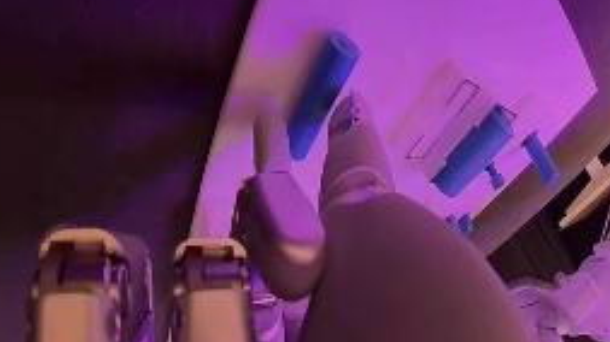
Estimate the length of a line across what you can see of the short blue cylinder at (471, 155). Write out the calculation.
Real size ≈ 6.0 cm
Edges: (439, 188), (507, 120)
Apparent size = √((507 − 439)² + (188 − 120)²) = 96 px
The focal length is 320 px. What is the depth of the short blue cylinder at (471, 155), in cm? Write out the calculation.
Depth = focal length × real size ÷ apparent size = 320 × 6.0 ÷ 96 = 20.0 cm
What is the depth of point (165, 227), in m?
0.167
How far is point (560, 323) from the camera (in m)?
0.398
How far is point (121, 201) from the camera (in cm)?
13.8
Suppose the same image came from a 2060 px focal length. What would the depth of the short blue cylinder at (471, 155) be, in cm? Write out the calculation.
Depth = focal length × real size ÷ apparent size = 2060 × 6.0 ÷ 96 = 128.8 cm
